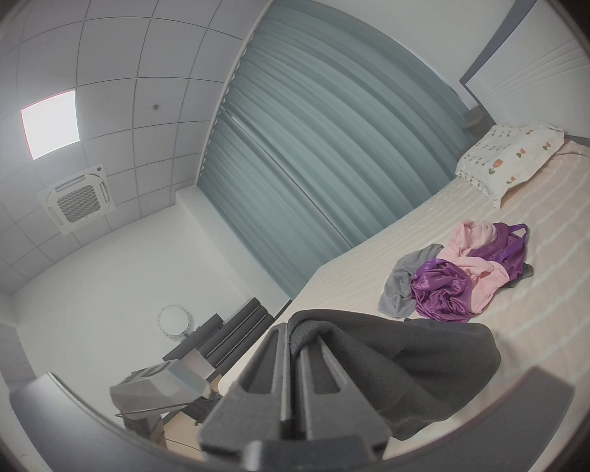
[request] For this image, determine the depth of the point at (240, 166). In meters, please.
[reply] I'd say 2.30 m.
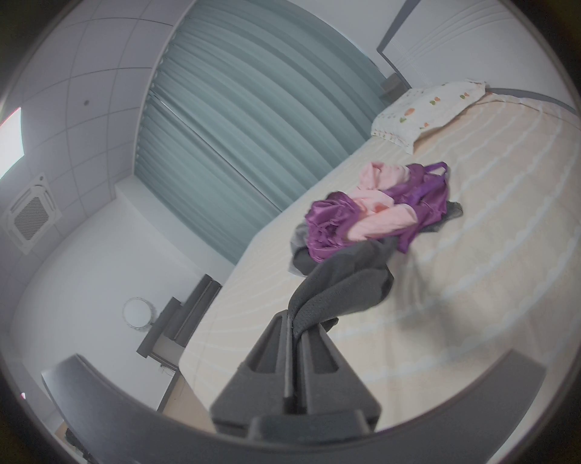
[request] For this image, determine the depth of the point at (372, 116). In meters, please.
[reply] I'd say 1.07 m.
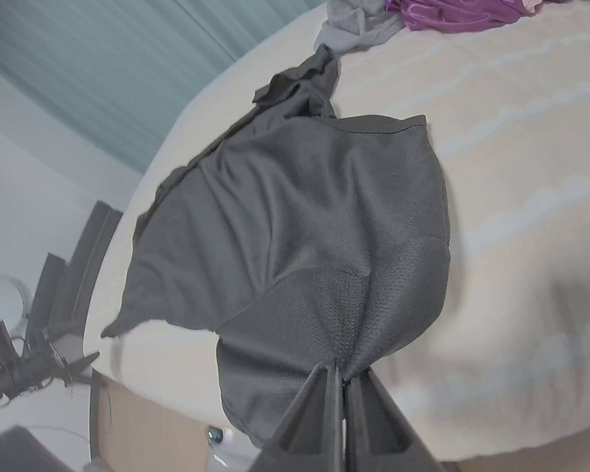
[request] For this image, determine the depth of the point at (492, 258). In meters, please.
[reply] I'd say 0.10 m.
